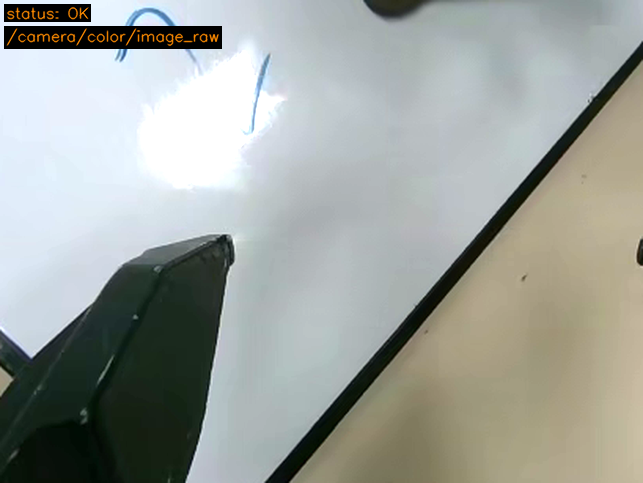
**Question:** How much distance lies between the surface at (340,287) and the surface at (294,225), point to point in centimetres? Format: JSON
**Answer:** {"result_cm": 2}

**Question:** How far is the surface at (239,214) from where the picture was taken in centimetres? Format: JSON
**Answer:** {"result_cm": 16}

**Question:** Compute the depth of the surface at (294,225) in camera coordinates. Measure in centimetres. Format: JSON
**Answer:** {"result_cm": 17}

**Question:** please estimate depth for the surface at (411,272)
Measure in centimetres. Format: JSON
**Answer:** {"result_cm": 17}

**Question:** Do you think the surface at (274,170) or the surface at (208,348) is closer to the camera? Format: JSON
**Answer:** {"result": "surface at (208,348)"}

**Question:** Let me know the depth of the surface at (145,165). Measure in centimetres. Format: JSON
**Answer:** {"result_cm": 16}

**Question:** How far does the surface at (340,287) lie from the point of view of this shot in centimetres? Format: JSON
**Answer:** {"result_cm": 17}

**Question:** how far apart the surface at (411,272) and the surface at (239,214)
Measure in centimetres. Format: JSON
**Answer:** {"result_cm": 5}

